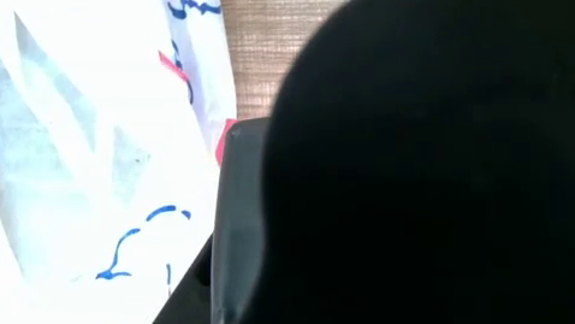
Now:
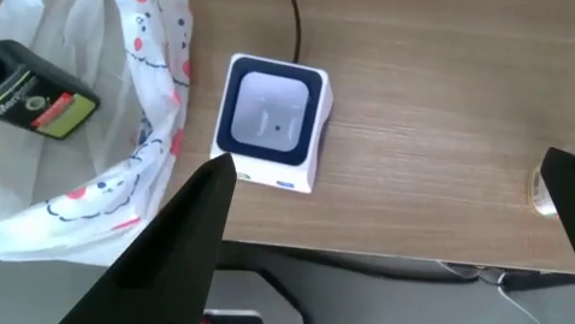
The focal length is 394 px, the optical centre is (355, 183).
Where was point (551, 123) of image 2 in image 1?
out of view
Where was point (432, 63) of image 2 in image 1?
out of view
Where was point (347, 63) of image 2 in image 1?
out of view
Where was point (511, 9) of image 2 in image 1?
out of view
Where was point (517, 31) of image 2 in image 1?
out of view
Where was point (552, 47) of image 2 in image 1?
out of view
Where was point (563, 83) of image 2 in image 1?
out of view
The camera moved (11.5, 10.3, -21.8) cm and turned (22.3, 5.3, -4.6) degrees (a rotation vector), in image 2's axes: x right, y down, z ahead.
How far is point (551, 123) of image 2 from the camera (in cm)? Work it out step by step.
In image 1: out of view, so can't triangulate
Depth by eye ≈ 44.2 cm
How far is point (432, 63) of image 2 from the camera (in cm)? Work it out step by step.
In image 1: out of view, so can't triangulate
Depth by eye ≈ 45.0 cm
